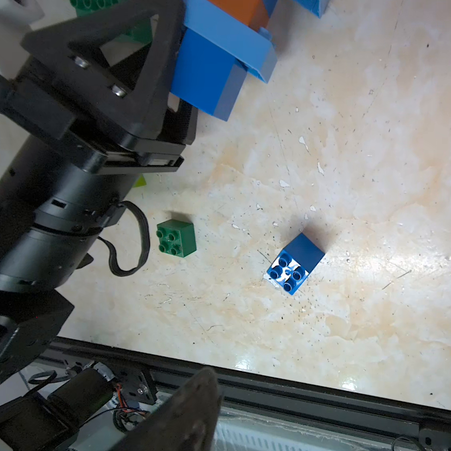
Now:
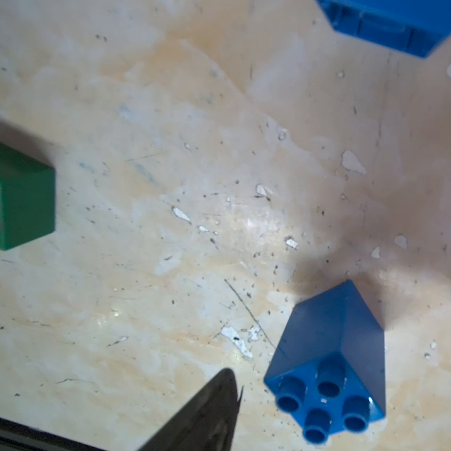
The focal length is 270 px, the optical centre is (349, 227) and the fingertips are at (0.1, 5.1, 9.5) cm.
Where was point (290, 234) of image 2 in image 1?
[273, 220]
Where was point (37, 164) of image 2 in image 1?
[188, 223]
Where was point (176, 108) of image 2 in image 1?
[224, 187]
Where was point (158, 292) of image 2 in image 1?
[236, 265]
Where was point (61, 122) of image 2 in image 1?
[192, 205]
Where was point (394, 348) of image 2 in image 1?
[332, 261]
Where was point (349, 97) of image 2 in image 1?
[273, 161]
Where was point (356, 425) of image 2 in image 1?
[297, 277]
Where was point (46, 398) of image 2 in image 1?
[205, 341]
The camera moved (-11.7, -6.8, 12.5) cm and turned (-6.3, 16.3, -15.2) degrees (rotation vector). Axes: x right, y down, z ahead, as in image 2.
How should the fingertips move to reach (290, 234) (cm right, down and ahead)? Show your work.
In image 1: (273, 220)
Lens distortion: small
Corrected for the turn = (273, 220) rotated by (6.3, -16.3, 15.2) degrees = (189, 153)
Disparity in x = 189 - 290 = -101 px
Pixels from centre = 189 - 349 = -160 px
Depth = (focal length * move right - pixels from centre * move ahead) / disparity = (270 * (-11.7) - (-160) * 12.5) / (-101) = (-3159 - (-2000)) / (-101) = -1159 / (-101) = 11.5 cm
Right of the camera = (x - centre x) * depth / focal length = (290 - 349) * 11.5 / 270 = -2.5 cm
Down from the camera = (y - centre y) * depth / focal length = (234 - 227) * 11.5 / 270 = 0.3 cm
Offset = (right, down, depth) - fingertips = (-2.5, 0.3, 11.5) - (0.1, 5.1, 9.5) = (-2.6, -4.8, 2.0) cm
Would closing now pinch that exact spot? no
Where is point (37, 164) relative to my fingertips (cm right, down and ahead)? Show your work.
In image 1: (188, 223)
Lens distortion: small, but non-square pixels can throw off triangulation
Depth ~ 11.3 cm
Right of the camera ~ -13.2 cm
Down from the camera ~ -2.4 cm
Offset = (right, down, depth) - fingertips = (-13.2, -2.4, 11.3) - (0.1, 5.1, 9.5) = (-13.3, -7.5, 1.8) cm
Would closing now pinch that exact spot? no
